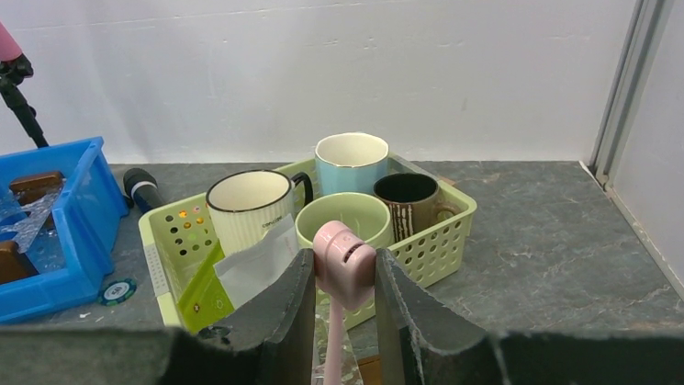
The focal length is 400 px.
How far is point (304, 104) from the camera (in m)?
0.656
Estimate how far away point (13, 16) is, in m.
0.654
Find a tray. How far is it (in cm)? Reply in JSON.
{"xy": [175, 226], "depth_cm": 44.2}
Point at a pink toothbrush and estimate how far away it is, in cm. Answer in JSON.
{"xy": [345, 256], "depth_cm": 13.3}
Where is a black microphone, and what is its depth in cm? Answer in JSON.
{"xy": [140, 185], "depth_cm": 57.5}
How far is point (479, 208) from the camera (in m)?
0.523
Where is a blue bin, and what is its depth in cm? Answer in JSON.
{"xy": [88, 208], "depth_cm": 46.6}
